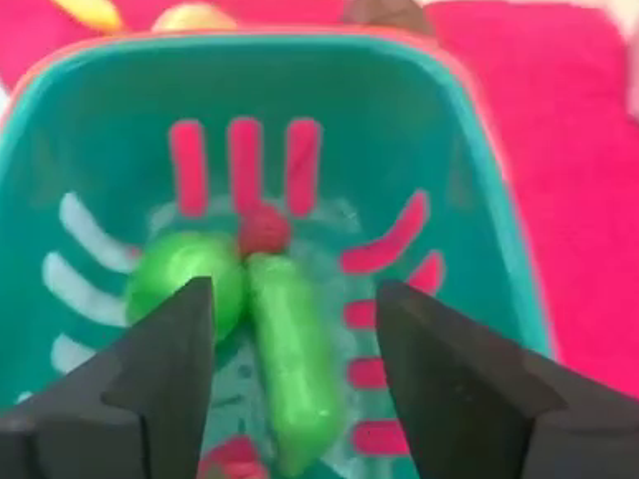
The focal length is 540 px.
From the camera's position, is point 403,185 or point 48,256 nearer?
point 48,256

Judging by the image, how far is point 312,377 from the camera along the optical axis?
0.211 meters

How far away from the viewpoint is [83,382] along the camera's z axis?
6.2cm

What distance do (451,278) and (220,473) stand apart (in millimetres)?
109

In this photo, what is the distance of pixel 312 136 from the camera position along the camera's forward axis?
0.801ft

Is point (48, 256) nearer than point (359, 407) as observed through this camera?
Yes

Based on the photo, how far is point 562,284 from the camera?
0.882 feet

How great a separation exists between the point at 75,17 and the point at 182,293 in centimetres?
29.6

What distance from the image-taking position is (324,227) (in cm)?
26.6

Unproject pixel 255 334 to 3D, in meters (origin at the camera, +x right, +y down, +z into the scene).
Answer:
(-0.028, 0.040, 0.225)

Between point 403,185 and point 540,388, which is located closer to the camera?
point 540,388

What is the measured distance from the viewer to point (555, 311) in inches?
10.32

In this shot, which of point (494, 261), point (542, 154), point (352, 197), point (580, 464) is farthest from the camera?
point (542, 154)

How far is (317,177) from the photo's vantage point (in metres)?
0.261

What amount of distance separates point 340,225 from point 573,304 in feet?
0.363

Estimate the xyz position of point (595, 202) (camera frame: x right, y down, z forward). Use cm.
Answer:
(13.6, -1.9, 29.1)

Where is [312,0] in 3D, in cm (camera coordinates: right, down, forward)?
(-0.5, -15.5, 34.6)

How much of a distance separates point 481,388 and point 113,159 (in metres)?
0.194

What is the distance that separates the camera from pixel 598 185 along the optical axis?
0.295 metres

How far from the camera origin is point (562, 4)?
1.168 feet

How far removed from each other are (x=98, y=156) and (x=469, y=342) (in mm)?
182

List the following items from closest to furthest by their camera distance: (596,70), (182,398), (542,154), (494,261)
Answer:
(182,398), (494,261), (542,154), (596,70)

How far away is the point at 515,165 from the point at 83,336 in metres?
0.229
